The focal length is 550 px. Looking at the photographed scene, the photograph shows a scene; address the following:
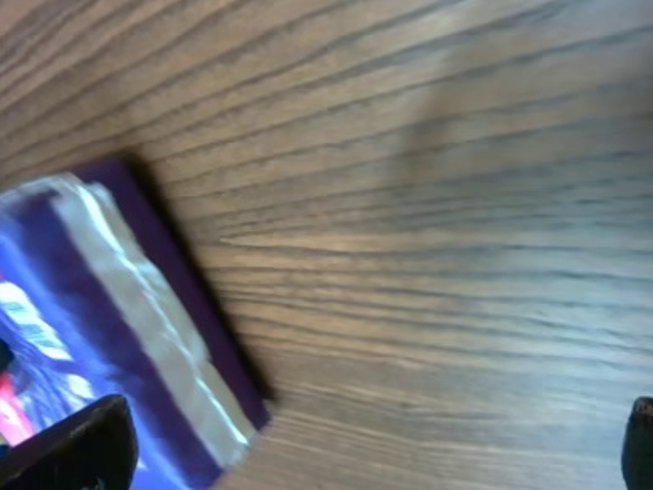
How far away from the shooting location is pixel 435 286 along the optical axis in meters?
0.172

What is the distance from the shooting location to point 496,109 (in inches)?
5.27

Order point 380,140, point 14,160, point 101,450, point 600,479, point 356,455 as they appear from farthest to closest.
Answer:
point 14,160 > point 356,455 > point 600,479 > point 380,140 > point 101,450

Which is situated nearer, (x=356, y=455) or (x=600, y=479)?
(x=600, y=479)

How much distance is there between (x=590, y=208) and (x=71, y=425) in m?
0.121

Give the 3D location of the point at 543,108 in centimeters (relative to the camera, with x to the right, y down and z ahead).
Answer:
(5.3, -3.3, 12.8)

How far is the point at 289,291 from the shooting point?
0.208 meters

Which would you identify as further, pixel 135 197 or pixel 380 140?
pixel 135 197

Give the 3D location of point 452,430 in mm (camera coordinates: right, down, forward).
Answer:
(47, 69, 201)

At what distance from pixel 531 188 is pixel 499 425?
9.2cm

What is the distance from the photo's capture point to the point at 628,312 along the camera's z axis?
14.2 centimetres

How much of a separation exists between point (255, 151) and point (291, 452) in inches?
6.07

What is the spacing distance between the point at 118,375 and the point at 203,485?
0.192 feet

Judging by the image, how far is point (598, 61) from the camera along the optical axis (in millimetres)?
116

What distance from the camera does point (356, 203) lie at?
172 mm

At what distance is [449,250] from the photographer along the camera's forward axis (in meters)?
0.163

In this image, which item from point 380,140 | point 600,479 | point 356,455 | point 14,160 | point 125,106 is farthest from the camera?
point 14,160

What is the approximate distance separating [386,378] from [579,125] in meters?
0.119

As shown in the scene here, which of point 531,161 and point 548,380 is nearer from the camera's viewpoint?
point 531,161

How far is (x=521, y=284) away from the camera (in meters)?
0.155

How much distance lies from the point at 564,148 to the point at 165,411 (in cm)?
17.1

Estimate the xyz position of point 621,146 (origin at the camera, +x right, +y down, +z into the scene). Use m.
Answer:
(0.070, -0.023, 0.122)

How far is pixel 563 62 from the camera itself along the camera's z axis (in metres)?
0.120
